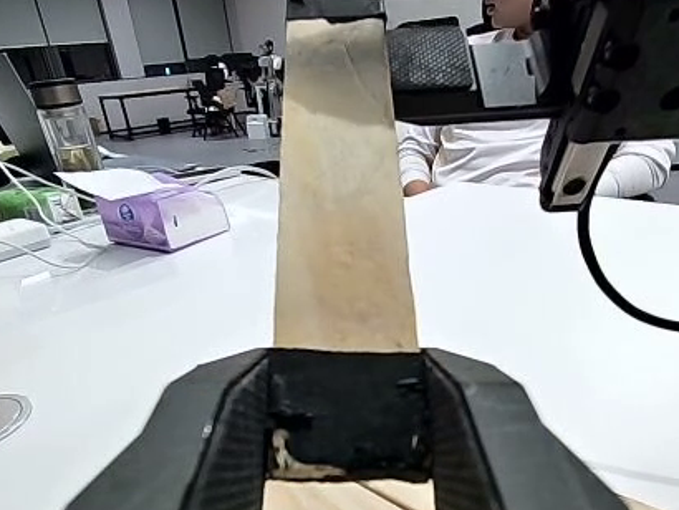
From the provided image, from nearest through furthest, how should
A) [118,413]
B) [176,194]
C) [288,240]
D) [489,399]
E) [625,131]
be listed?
[489,399] < [288,240] < [625,131] < [118,413] < [176,194]

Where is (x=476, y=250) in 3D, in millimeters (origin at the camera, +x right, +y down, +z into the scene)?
(131, -3, 486)

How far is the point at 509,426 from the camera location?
6.4 cm

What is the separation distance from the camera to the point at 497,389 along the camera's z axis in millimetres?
73

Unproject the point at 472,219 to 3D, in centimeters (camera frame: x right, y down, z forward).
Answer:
(15.1, -3.9, 58.0)

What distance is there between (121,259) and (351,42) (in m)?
0.511

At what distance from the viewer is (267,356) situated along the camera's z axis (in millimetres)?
93

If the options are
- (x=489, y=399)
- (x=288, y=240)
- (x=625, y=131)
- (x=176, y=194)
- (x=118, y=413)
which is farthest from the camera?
(x=176, y=194)

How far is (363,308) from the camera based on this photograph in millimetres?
100

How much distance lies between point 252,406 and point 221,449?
0.66 inches

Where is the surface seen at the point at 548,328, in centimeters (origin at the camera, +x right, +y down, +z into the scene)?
(14.1, 5.0, 33.3)

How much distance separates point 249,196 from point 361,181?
0.722 metres

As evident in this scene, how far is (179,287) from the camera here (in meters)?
0.473

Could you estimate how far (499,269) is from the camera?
0.436 m

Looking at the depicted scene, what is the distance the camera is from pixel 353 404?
0.088 meters

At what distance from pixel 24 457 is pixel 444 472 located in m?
0.267

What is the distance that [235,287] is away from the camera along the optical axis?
458 millimetres

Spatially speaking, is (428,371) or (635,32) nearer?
(428,371)

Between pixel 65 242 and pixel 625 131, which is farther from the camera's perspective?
pixel 65 242

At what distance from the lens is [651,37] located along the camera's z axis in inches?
5.22

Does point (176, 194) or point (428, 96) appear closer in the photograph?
point (428, 96)

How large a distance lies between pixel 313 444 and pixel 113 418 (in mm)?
241

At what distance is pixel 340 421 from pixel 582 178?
12.3cm
